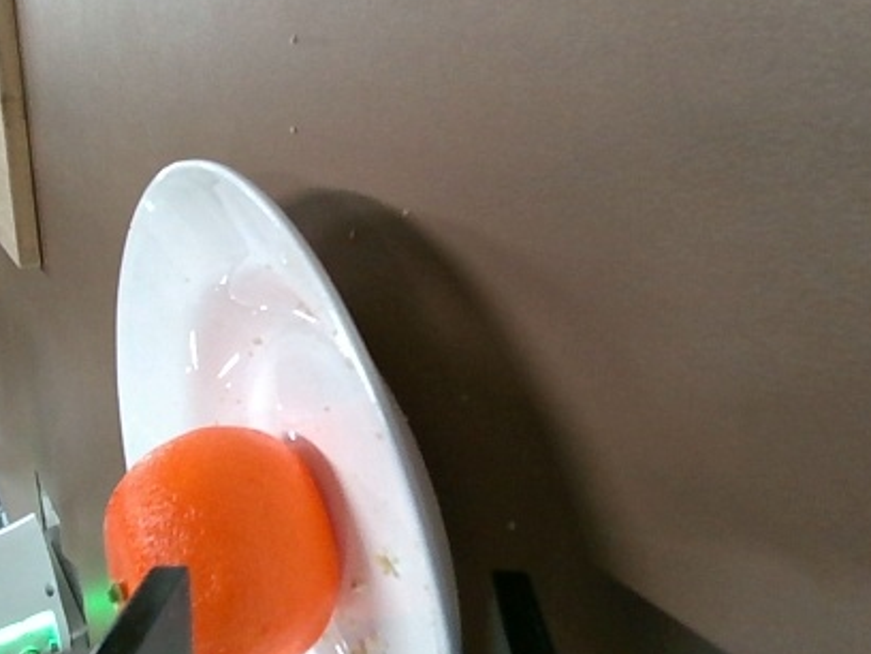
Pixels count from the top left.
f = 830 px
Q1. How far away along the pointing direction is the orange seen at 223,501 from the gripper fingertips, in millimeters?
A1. 58

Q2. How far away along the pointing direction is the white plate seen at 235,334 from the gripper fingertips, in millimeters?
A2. 106

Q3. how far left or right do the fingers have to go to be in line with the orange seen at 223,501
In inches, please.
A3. 1.4 to the left

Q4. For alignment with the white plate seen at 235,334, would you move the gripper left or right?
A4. left

